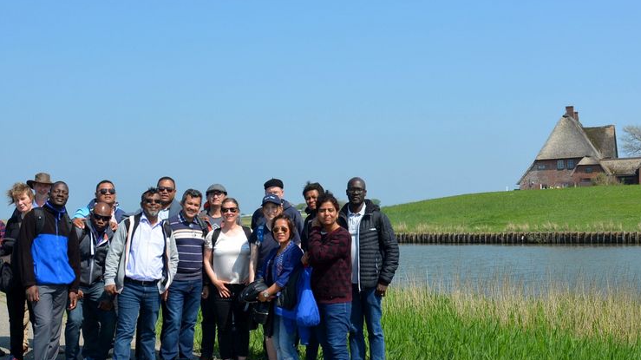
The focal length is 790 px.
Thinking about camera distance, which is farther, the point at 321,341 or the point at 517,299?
the point at 517,299

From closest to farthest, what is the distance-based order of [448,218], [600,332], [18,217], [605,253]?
[18,217]
[600,332]
[605,253]
[448,218]

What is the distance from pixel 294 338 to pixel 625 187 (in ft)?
229

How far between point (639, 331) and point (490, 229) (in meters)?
46.4

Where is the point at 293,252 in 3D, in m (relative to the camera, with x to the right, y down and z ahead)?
(-0.27, 0.73, 7.97)

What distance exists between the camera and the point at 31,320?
873 centimetres

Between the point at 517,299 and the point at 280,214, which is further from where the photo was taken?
the point at 517,299

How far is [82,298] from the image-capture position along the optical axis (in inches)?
357

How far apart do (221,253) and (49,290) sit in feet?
6.19

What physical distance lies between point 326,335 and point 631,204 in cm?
5930

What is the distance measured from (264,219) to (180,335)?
1658 millimetres

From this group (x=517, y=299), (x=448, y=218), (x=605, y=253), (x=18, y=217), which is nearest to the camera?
(x=18, y=217)

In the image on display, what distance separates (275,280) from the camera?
8.07 meters

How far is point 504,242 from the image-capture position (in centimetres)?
5125

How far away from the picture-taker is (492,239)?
172ft

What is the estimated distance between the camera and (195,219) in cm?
905

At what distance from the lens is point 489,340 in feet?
30.4

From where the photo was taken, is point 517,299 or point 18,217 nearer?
point 18,217

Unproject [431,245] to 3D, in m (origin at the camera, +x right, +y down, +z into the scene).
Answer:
(7.47, 4.38, 53.67)

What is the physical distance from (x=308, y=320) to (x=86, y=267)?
291cm

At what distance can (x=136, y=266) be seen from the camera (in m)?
8.46

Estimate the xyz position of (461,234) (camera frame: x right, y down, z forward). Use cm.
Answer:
(976, 378, 5513)

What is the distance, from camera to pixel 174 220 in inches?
357
